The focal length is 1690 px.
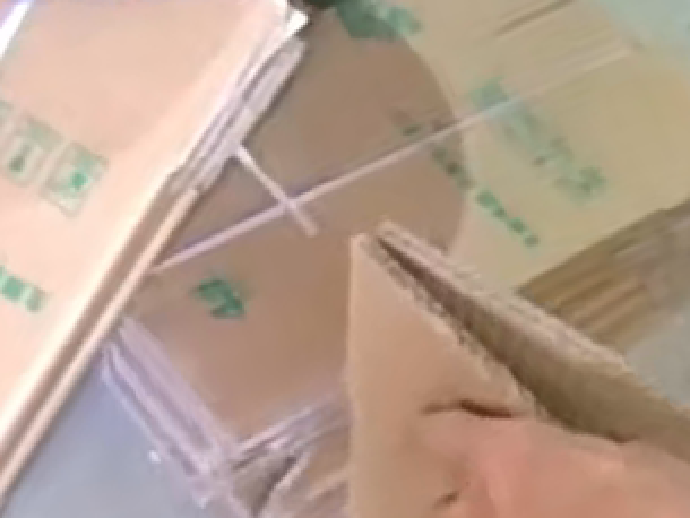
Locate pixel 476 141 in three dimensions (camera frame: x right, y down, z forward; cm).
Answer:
(8.7, -7.8, 111.1)

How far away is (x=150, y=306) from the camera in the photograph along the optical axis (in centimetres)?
95.6

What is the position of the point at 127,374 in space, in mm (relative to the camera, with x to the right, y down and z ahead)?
(-121, 64, 949)

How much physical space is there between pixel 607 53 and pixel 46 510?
0.512 m

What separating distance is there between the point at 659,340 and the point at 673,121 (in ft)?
0.598

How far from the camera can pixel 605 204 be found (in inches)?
45.05

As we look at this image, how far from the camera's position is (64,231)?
32.56 inches

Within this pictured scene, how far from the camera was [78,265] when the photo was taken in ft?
2.746

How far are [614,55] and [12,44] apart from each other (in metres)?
0.505

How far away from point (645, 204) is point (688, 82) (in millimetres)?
105

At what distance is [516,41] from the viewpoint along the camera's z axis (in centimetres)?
118.7

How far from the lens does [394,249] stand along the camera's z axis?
1.974ft

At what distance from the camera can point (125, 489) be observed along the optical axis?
3.194 ft

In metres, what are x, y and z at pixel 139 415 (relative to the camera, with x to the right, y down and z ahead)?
(-0.115, 0.087, 0.959)

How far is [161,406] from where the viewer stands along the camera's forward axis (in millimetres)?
963

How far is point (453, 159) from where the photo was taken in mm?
1097
